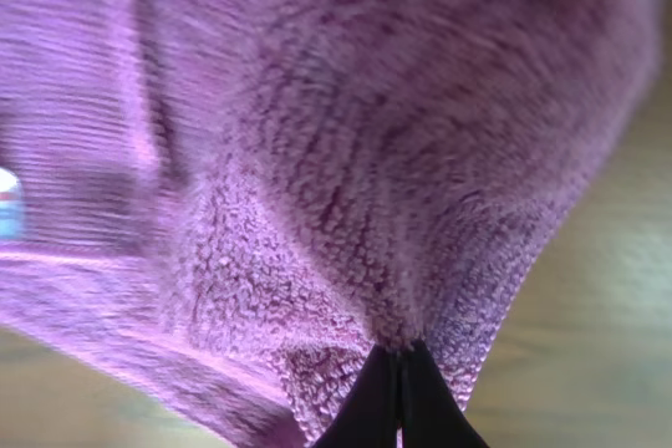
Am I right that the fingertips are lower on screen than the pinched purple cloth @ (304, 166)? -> yes
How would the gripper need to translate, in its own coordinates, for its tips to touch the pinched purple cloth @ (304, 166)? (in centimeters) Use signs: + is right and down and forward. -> -2.5, -3.8, +3.7
